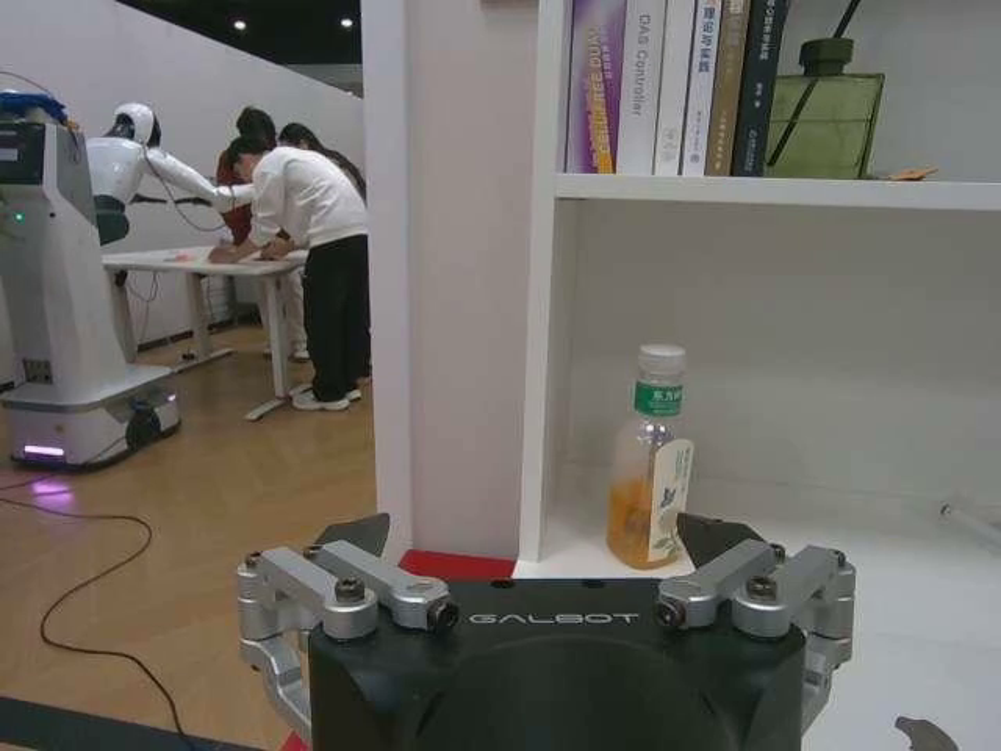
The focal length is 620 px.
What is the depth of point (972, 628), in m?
0.505
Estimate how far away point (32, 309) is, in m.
2.246
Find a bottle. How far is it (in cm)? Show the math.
Position in the image: (651, 470)
Endpoints: (615, 452), (692, 461)
Apparent span = sqrt((692 - 615)**2 + (461 - 452)**2) = 78 px
Real span ~ 6.8 cm
Distance from the camera = focal length * real span / apparent span = 620 * 6.8 / 78 = 54.1 cm
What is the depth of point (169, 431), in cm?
281.1
